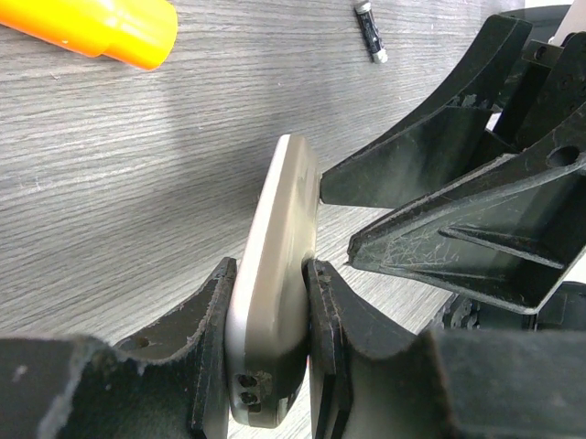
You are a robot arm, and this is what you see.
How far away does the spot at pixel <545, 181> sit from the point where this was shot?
approximately 13.5 cm

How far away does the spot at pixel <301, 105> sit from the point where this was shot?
approximately 22.7 cm

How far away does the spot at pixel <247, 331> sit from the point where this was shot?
approximately 9.8 cm

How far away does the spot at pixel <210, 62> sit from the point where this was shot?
approximately 17.6 cm

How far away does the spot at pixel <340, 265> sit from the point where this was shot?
approximately 27.7 cm

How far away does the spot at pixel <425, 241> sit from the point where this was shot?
approximately 15.2 cm

